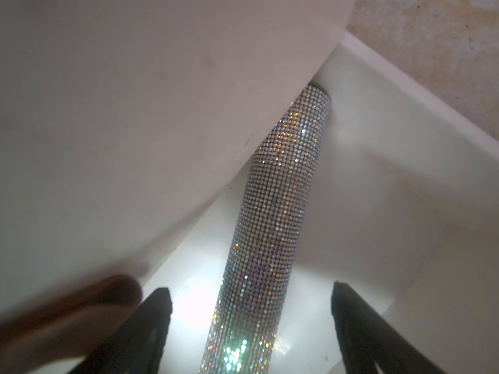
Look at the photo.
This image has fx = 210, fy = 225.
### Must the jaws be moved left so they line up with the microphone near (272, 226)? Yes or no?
no

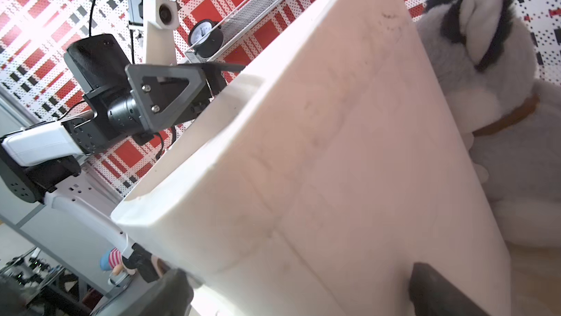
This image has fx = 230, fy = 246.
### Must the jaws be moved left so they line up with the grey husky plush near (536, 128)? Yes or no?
no

